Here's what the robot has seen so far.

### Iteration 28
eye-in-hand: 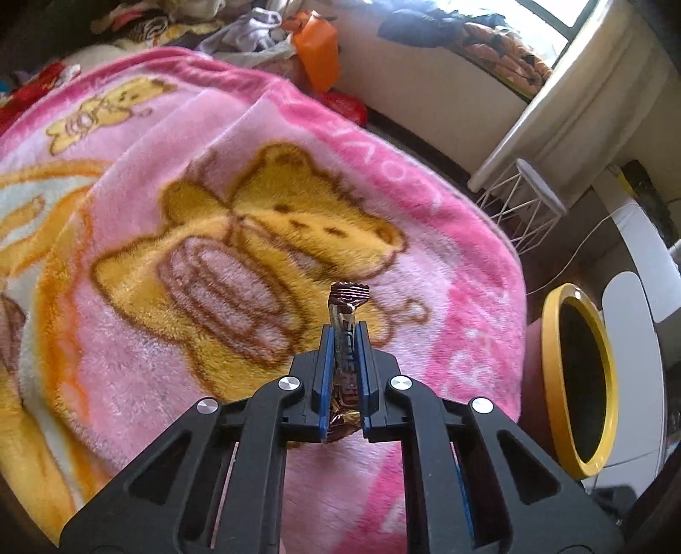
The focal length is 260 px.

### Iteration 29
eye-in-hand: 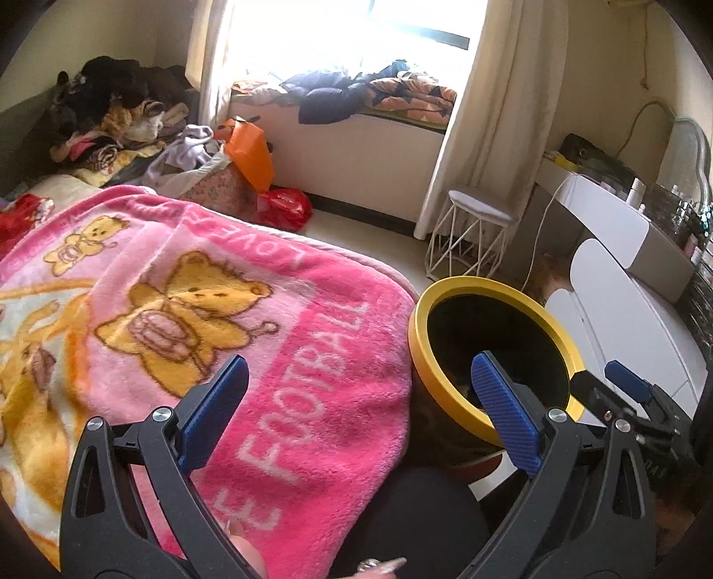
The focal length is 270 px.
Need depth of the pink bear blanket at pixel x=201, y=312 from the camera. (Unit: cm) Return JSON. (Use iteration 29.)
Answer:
{"estimate_cm": 28.0}
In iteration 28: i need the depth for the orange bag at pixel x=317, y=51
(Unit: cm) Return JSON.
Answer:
{"estimate_cm": 92.1}
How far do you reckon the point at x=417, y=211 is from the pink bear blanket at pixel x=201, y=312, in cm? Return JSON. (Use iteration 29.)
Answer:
{"estimate_cm": 141.8}
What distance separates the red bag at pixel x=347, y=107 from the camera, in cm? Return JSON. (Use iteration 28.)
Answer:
{"estimate_cm": 117.7}
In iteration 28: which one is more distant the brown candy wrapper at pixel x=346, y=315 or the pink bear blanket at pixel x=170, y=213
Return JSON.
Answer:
{"estimate": "pink bear blanket"}
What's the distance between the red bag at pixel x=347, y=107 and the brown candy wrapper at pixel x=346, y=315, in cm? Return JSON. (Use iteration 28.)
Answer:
{"estimate_cm": 136.8}
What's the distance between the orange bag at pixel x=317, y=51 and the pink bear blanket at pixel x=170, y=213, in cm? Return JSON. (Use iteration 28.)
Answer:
{"estimate_cm": 126.3}
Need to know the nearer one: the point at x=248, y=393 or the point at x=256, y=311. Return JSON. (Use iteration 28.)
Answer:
{"estimate": "point at x=248, y=393"}
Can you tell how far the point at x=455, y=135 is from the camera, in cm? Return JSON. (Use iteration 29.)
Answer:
{"estimate_cm": 101.8}
